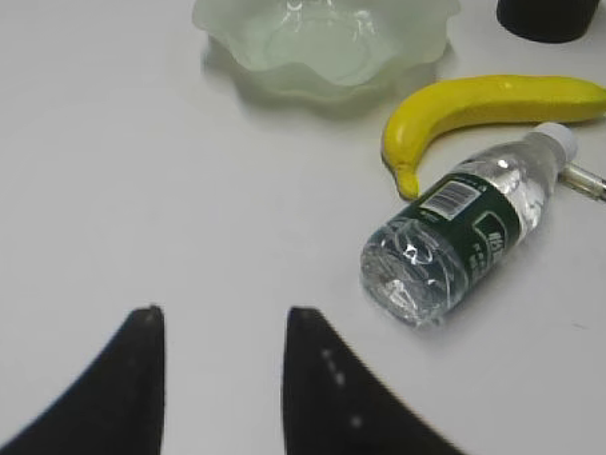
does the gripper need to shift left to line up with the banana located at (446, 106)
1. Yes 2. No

2. No

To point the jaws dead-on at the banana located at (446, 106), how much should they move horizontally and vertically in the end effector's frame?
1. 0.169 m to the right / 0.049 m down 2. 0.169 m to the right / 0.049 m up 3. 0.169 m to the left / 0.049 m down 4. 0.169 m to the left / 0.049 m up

1. 0.169 m to the right / 0.049 m down

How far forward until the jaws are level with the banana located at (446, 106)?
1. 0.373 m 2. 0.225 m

1. 0.373 m

